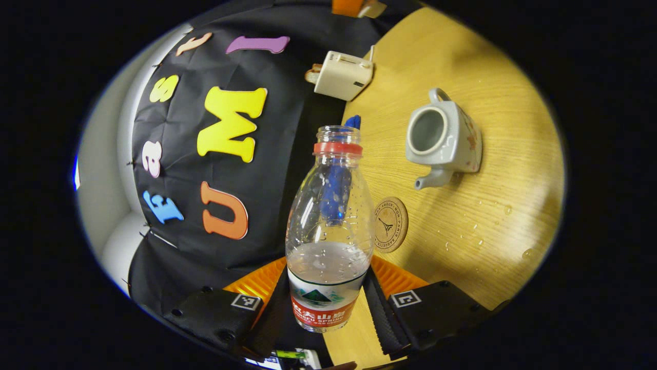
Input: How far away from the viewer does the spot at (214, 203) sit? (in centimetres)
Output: 61.5 centimetres
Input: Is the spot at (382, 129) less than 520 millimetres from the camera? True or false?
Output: true
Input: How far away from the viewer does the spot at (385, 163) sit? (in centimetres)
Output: 28.2 centimetres
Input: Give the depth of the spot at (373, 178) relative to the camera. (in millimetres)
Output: 313 millimetres
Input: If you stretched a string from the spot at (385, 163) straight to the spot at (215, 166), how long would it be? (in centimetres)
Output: 64.1 centimetres
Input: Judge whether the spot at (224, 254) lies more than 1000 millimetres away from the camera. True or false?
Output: false
